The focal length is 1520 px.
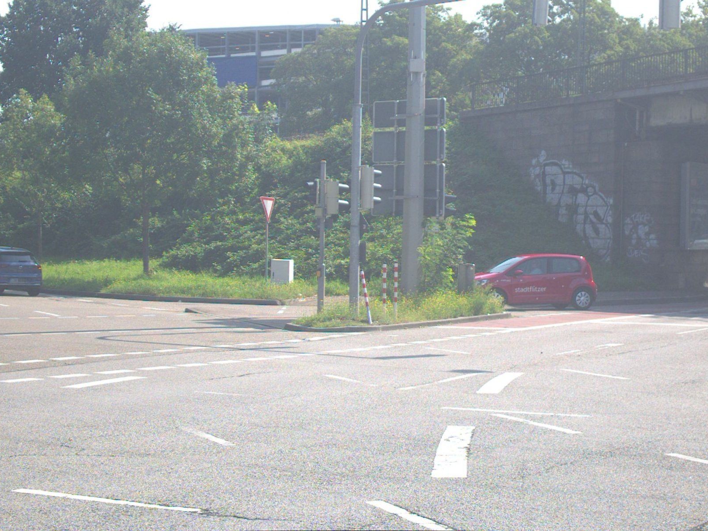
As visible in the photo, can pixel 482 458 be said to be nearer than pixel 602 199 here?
Yes

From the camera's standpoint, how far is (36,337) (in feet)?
85.1

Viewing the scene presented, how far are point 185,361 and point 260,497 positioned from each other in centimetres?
1129

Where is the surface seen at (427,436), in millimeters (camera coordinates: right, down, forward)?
(636, 1466, 13081)

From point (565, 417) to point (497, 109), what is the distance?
42.3m

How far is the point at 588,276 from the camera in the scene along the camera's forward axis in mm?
39409

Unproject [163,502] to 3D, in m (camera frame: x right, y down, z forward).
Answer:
(-1.22, 1.51, 9.73)

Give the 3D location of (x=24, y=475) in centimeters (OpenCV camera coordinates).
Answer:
(-236, 150, 1086)

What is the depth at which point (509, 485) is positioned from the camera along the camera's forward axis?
10.5 m

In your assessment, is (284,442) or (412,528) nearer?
(412,528)

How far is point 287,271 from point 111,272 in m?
11.9

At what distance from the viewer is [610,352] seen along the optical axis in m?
23.8

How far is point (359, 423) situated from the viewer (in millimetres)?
14130

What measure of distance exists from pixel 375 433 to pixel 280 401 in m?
2.82

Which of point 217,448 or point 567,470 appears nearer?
point 567,470

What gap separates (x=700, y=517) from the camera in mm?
9264

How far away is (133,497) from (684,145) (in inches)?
1579

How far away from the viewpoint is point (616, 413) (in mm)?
15300

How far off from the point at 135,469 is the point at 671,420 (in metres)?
5.67

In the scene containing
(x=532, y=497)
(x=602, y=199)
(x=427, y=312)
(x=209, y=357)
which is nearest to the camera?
(x=532, y=497)

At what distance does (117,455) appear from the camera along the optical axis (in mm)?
11945

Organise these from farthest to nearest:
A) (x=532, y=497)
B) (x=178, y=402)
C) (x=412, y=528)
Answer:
(x=178, y=402) > (x=532, y=497) > (x=412, y=528)

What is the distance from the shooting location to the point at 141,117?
49475mm
